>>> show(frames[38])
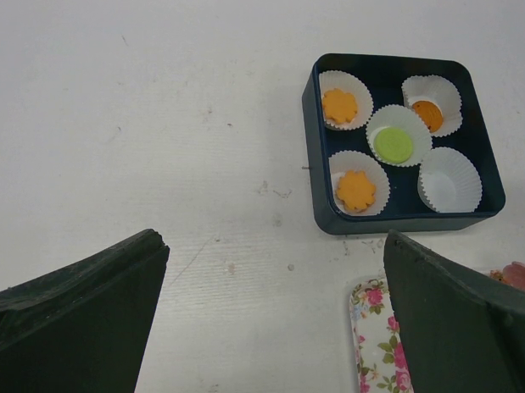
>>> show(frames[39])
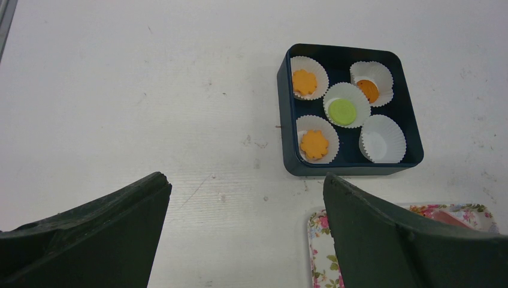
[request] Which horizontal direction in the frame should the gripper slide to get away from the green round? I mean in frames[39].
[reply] left
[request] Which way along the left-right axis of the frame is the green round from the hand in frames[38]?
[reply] right
